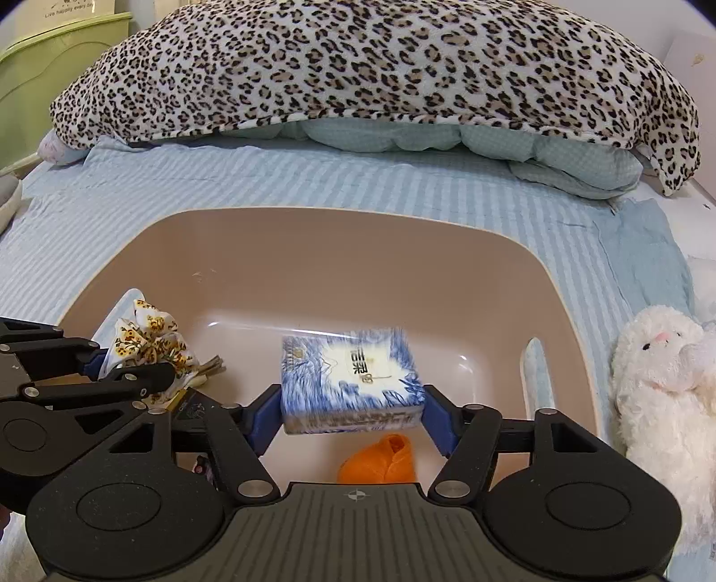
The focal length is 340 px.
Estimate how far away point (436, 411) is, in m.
0.111
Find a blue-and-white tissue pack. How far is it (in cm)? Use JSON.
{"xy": [351, 381], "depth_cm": 12.9}
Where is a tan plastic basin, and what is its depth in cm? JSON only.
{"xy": [313, 251], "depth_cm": 24.6}
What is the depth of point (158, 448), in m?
0.065
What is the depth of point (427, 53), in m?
0.388
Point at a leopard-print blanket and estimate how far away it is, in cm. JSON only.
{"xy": [358, 67], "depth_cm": 42.6}
